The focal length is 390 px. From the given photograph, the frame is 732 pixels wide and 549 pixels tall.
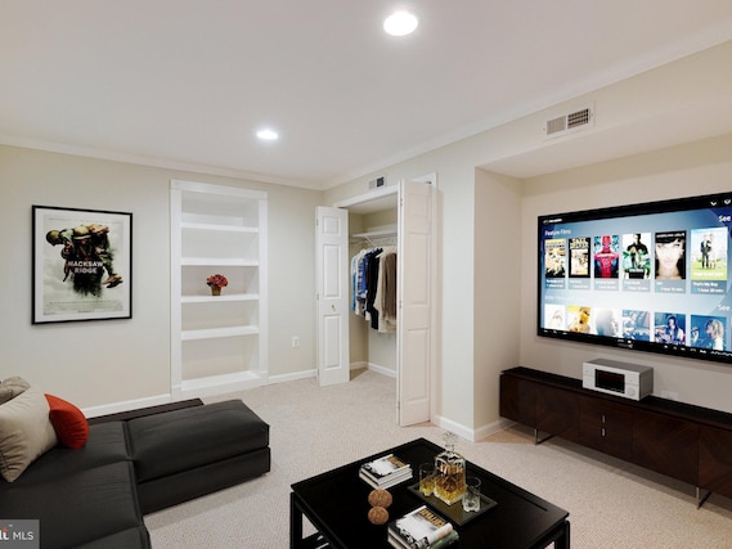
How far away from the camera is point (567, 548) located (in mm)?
1560

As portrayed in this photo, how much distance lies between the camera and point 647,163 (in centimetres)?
284

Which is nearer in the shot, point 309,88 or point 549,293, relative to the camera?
point 309,88

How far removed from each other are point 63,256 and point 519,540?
4.18m

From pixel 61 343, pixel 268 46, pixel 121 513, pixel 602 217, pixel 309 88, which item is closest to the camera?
pixel 121 513

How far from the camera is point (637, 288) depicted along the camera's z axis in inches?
113

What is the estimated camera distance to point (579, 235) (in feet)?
10.5

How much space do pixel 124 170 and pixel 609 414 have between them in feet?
15.5

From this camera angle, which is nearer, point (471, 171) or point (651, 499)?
point (651, 499)

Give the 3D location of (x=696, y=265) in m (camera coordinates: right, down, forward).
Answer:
(2.18, -0.06, 2.59)

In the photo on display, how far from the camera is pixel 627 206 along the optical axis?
9.54 ft

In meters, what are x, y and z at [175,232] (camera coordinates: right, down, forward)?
(-2.05, -0.46, 4.15)

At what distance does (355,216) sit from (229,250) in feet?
6.02

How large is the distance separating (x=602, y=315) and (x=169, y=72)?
3474mm

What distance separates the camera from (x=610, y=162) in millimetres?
3029

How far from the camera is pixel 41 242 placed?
350cm

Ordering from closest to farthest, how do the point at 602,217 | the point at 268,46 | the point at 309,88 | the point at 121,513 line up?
1. the point at 121,513
2. the point at 268,46
3. the point at 309,88
4. the point at 602,217

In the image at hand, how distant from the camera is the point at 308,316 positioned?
5163mm

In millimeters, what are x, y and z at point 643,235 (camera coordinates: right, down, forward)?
(2011, -280, 2833)

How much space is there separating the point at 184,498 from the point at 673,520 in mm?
2844

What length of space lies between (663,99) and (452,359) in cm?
232

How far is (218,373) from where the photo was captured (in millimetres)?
4818
